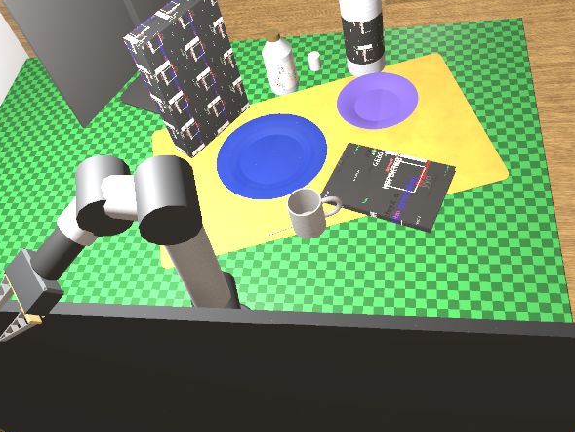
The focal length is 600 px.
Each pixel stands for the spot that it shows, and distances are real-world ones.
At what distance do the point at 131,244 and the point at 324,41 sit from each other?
701 mm

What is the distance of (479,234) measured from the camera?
110.8 centimetres

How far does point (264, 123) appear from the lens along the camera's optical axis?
4.433 feet

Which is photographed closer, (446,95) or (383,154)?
(383,154)

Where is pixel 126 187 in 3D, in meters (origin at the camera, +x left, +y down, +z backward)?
(0.208, -0.037, -0.765)

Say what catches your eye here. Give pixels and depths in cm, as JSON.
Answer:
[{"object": "monitor", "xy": [107, 1], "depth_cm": 126.7}, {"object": "plate", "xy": [271, 156], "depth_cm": 130.0}, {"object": "bottle", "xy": [279, 64], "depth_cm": 133.9}]

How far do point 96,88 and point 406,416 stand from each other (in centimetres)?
93.2

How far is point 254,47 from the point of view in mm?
1539

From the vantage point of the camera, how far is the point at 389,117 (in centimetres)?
130.5

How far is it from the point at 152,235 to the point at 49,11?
2.189 feet

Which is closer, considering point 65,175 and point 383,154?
point 383,154

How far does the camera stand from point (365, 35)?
1.300 meters

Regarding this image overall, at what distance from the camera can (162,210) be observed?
0.703m

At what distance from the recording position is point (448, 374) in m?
0.885

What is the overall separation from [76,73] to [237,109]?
36.3 cm

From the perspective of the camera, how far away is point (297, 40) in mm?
1523

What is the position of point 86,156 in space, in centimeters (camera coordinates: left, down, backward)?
(48.2, -14.1, -141.5)
